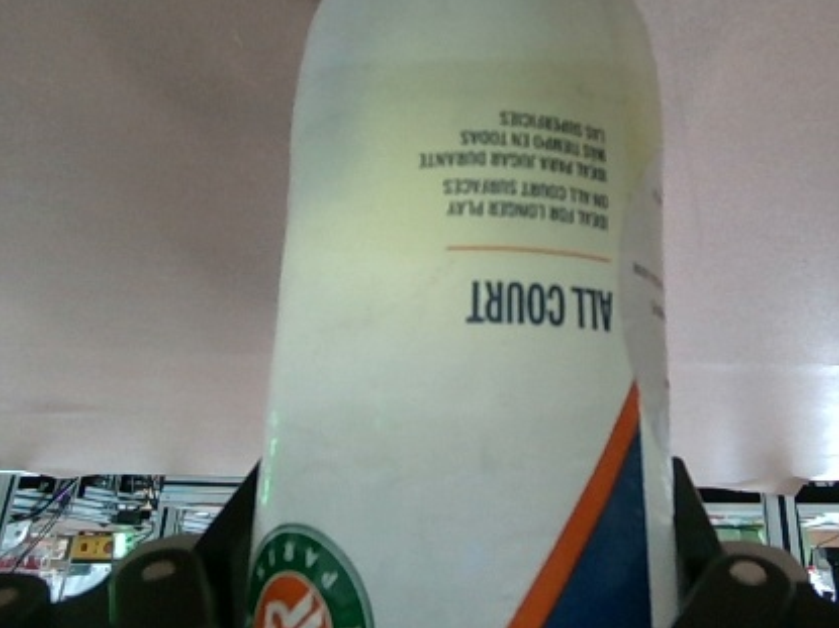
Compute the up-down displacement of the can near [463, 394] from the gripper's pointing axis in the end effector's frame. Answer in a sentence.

The can is 4.1 cm up.

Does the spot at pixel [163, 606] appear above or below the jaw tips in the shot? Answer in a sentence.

In the shot, the spot at pixel [163, 606] is below the jaw tips.

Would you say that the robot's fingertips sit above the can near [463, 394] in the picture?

No.

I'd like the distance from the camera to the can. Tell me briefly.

Maybe 11.4 cm.

